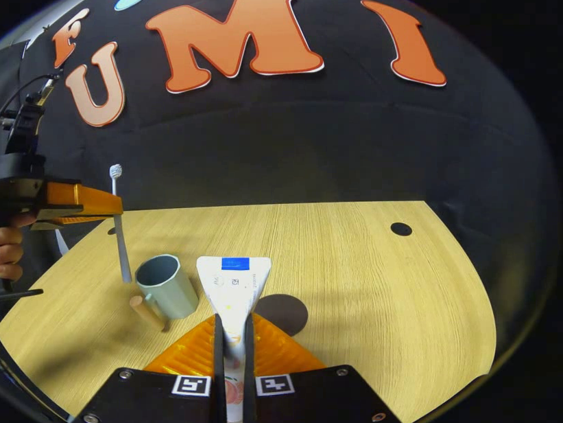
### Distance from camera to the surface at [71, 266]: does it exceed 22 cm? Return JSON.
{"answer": true}

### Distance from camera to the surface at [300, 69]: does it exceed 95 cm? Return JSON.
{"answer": false}

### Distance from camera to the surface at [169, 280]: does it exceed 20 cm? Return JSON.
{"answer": true}

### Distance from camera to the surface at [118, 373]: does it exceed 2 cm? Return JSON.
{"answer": true}

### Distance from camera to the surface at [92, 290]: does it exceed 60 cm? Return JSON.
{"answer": false}

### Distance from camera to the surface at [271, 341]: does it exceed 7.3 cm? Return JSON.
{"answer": true}

